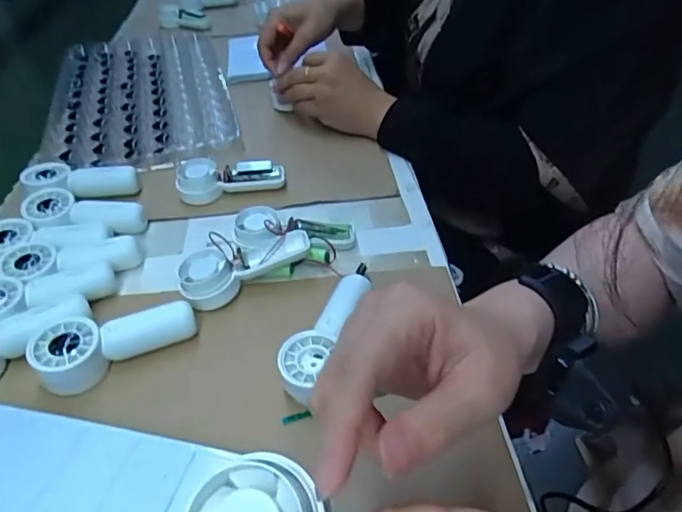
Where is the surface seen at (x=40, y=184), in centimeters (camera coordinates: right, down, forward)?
(-29.8, -7.0, 51.0)

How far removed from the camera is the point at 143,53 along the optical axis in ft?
2.663

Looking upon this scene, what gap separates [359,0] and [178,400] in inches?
21.48

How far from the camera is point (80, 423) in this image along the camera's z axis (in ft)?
1.069

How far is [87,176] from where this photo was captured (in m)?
0.528

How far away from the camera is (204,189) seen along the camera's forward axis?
1.709 feet

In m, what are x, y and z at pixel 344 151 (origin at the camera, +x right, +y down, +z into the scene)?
(0.004, -0.124, 0.612)

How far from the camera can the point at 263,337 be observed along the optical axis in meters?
0.431

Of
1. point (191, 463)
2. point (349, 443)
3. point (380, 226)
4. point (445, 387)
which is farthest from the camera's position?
point (380, 226)

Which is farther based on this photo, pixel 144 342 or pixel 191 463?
pixel 144 342

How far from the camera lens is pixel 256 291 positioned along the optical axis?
0.439 metres

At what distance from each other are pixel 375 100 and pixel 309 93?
77 millimetres

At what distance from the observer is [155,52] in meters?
0.817

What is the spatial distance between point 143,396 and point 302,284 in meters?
0.152

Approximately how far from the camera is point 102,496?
292mm

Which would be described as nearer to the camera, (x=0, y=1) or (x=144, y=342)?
(x=144, y=342)

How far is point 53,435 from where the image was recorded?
0.321m

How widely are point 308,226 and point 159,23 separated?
660 millimetres

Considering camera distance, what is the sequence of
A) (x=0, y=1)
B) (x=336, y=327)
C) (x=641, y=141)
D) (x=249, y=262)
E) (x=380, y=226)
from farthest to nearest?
(x=0, y=1) > (x=641, y=141) > (x=380, y=226) > (x=249, y=262) > (x=336, y=327)

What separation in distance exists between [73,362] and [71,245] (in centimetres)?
14.2

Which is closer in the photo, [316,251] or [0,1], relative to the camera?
[316,251]

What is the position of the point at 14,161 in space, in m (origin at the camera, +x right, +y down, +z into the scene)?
(-0.714, -0.205, 1.123)

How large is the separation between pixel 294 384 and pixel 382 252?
173 mm
